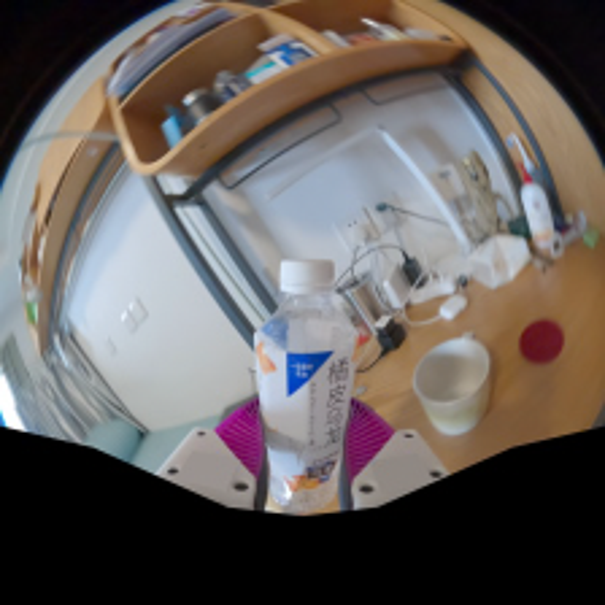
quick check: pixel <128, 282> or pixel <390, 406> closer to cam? In the comparison between pixel <128, 282> and pixel <390, 406>, the closer to the camera is pixel <390, 406>.
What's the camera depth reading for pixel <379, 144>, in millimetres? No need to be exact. Pixel <379, 144> sits 466 mm from the camera.
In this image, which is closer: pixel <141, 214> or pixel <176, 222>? Measured from the camera, the closer of pixel <141, 214> and pixel <176, 222> is pixel <176, 222>.
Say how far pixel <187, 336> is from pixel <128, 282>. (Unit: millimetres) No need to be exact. The straight-line distance between pixel <187, 336> and pixel <128, 282> is 323 mm.
